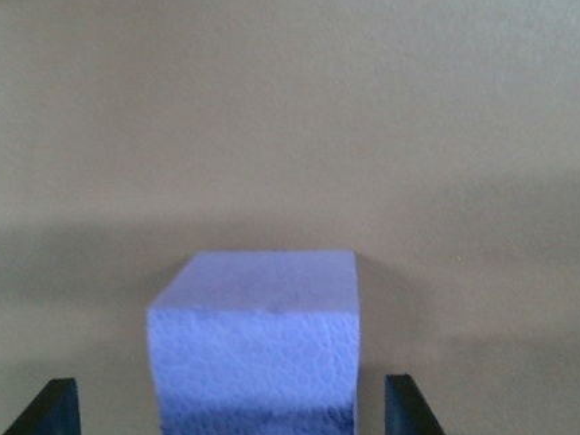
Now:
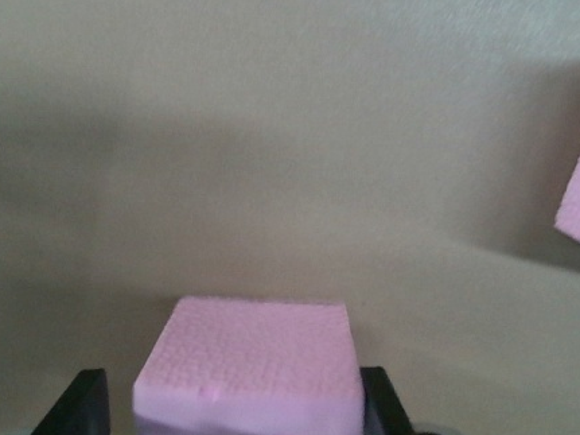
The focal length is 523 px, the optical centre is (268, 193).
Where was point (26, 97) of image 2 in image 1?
[571, 148]
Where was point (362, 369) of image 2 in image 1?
on the gripper
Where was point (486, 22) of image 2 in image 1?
out of view
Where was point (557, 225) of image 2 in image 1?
out of view
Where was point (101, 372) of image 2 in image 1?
on the gripper
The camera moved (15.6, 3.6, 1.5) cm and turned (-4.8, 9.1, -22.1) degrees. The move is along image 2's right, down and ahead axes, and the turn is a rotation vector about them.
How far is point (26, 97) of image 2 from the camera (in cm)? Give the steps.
In image 1: (571, 148)
Lens distortion: small
Without the rotation = (571, 148) rotated by (4.8, -9.1, 22.1) degrees = (474, 204)
Parallax in x = 474 - 26 = 448 px
Pixels from centre = 474 - 268 = 206 px
Depth = (focal length * move right - pixels from centre * move ahead) / parallax = (523 * 15.6 - 206 * 1.5) / 448 = (8158.8 - 309) / 448 = 7849.8 / 448 = 17.5 cm
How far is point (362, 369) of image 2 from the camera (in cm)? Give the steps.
In image 1: it moves with the camera, so can't triangulate
Estimated depth ≈ 14.9 cm
